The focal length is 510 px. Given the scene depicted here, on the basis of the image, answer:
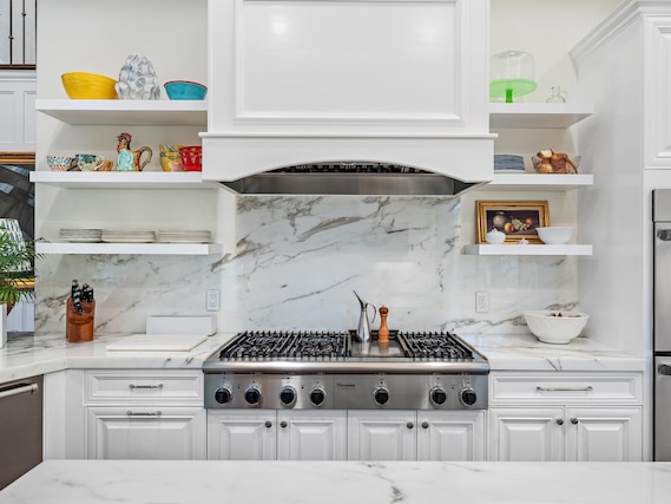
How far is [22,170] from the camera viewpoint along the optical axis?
3550 millimetres

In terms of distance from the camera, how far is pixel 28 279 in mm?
2678

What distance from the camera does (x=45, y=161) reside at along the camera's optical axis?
9.14 feet

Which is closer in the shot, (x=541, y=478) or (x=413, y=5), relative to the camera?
(x=541, y=478)

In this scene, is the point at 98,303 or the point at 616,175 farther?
the point at 98,303

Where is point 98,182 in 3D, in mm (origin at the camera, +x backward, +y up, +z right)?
(-2479, 331, -1127)

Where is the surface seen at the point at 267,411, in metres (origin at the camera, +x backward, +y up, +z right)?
(-2.11, -0.65, -0.28)

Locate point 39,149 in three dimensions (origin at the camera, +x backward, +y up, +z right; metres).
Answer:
(-2.79, 0.55, -1.58)

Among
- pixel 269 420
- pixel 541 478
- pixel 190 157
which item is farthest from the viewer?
pixel 190 157

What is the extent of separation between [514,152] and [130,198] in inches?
82.4

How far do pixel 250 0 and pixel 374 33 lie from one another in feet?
1.80

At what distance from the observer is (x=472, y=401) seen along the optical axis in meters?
2.07

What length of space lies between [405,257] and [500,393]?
2.95ft

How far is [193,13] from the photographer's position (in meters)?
2.80

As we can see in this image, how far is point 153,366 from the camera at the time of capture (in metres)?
2.15

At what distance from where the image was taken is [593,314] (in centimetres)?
256

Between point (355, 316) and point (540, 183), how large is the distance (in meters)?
1.15

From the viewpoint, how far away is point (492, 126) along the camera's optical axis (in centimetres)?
273

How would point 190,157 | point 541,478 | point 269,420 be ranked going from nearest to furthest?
point 541,478
point 269,420
point 190,157

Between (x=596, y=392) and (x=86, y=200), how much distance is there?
2662mm

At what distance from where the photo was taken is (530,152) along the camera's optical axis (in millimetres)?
2773

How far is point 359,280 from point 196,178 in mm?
981

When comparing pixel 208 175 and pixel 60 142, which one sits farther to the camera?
pixel 60 142
